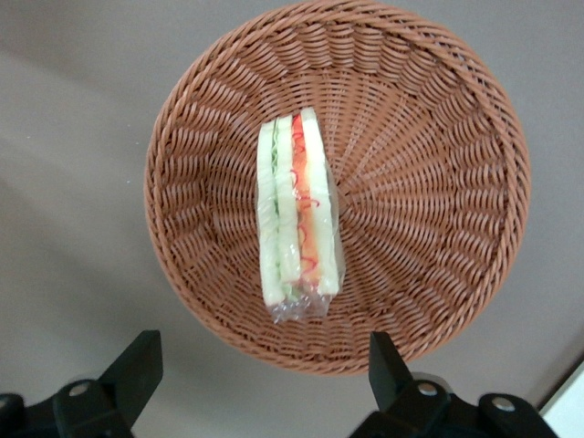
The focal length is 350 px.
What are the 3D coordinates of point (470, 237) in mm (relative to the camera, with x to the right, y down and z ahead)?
(144, 11, 288)

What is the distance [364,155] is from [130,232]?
0.782ft

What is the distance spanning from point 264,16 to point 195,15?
0.090 meters

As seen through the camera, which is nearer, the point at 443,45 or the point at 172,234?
the point at 443,45

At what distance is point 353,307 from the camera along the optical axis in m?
0.336

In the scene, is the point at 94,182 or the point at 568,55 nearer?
the point at 568,55

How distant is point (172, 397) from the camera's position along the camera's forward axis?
15.80 inches

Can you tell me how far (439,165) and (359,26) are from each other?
12.8cm

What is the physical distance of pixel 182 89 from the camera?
26.0 centimetres

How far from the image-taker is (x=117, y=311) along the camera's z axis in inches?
14.91

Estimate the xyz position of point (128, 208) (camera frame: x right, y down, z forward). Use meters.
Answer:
(-0.163, -0.015, 0.346)

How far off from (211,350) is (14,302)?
0.225 metres

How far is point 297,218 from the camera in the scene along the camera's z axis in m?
0.230

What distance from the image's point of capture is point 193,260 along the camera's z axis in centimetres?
31.3

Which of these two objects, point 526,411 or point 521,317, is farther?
point 521,317

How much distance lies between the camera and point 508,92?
0.939 ft

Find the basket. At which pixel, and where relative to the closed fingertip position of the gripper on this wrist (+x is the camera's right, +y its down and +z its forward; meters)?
(429, 182), offset (0.125, -0.087, 0.132)

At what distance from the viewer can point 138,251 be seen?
1.174 feet
